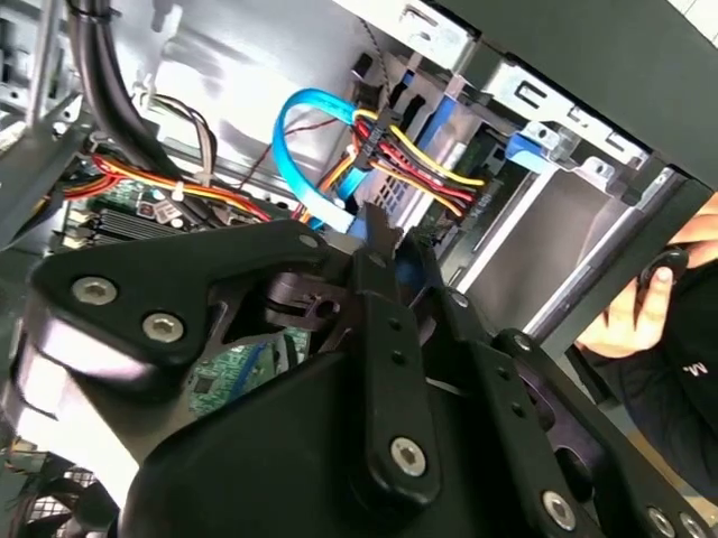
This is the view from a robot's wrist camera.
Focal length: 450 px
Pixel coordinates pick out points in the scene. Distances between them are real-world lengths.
How far off is pixel (290, 342) from pixel (677, 188)?
Answer:
0.271m
Determine whether pixel (60, 159) is positioned farther from the camera than pixel (459, 149).
Answer:
Yes
Along the viewing direction, how far away is pixel (301, 226)?
Answer:
0.116m
I'd like to know which is nearer the camera: pixel (25, 451) or pixel (35, 140).
Answer:
Pixel (35, 140)
what is distance between pixel (60, 159) and pixel (35, 140)
Answer:
0.040m
Checking: how far is pixel (290, 342) from my camera right now?
Answer:
0.355m
How far is pixel (677, 188) from me, looking through this camera?
Answer:
0.181m
